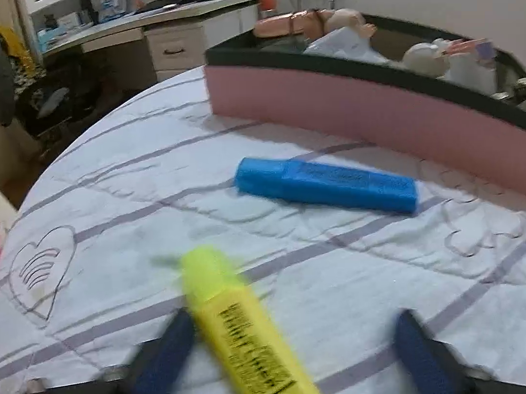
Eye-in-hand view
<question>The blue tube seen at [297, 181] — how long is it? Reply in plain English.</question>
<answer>I make the blue tube seen at [297, 181] about 10.0 centimetres.</answer>
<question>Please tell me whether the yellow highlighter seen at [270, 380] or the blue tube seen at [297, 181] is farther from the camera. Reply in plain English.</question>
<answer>The blue tube, it's more distant.</answer>
